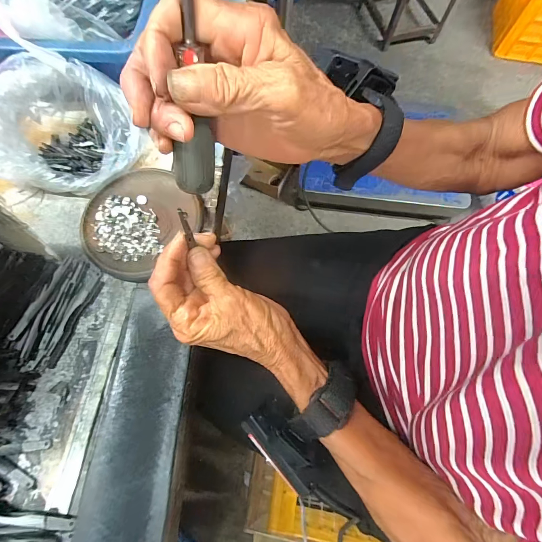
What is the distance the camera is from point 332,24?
55.46 inches

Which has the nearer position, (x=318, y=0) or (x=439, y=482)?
(x=439, y=482)

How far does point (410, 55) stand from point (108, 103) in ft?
4.83

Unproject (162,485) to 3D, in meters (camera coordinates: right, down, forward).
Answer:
(-0.076, 0.148, 0.223)

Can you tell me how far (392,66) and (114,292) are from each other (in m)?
1.49

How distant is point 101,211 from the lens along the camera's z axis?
0.30 m

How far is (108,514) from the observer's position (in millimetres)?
215

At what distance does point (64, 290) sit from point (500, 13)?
1846mm

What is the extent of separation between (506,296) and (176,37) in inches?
9.74

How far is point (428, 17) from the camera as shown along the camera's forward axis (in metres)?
1.35

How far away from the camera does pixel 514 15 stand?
1.24 metres

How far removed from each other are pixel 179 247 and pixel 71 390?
0.502ft

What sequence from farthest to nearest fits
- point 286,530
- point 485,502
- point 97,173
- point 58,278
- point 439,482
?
1. point 286,530
2. point 97,173
3. point 58,278
4. point 439,482
5. point 485,502

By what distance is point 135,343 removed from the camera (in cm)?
25.6

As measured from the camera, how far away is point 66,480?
0.758 feet

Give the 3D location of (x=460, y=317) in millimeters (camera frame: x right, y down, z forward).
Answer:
(142, 34, 253)

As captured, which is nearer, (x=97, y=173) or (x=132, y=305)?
(x=132, y=305)

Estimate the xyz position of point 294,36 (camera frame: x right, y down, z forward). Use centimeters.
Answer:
(9.8, -102.3, 135.7)

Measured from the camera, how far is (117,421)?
0.23 meters

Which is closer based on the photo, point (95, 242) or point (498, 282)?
point (498, 282)

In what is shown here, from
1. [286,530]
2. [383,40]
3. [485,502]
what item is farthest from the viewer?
[383,40]

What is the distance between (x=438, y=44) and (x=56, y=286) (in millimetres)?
1711

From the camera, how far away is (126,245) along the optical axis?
289mm
